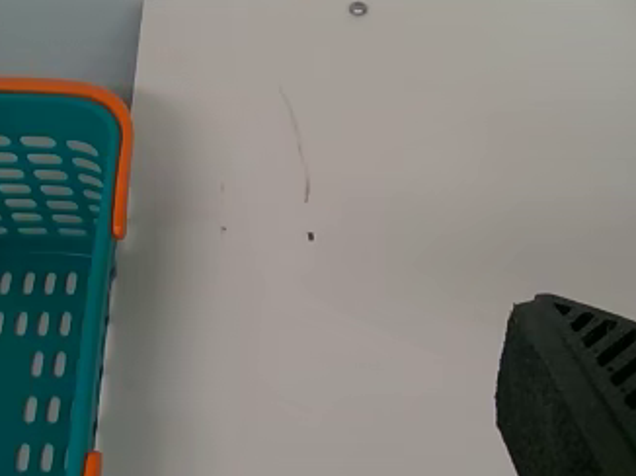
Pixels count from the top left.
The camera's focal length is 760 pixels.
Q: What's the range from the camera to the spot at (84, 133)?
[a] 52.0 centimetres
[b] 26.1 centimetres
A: [a] 52.0 centimetres
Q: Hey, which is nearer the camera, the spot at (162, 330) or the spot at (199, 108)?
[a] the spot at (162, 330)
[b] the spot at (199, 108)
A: [a] the spot at (162, 330)
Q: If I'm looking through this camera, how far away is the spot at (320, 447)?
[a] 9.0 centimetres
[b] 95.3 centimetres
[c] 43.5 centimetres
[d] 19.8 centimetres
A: [c] 43.5 centimetres
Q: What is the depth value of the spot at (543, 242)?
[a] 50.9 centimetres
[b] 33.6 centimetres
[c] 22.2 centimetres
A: [a] 50.9 centimetres
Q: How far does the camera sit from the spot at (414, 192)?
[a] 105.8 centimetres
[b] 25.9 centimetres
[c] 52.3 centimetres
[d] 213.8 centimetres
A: [c] 52.3 centimetres
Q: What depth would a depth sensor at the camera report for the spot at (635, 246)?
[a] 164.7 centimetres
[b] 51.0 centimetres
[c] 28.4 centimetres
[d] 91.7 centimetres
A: [b] 51.0 centimetres
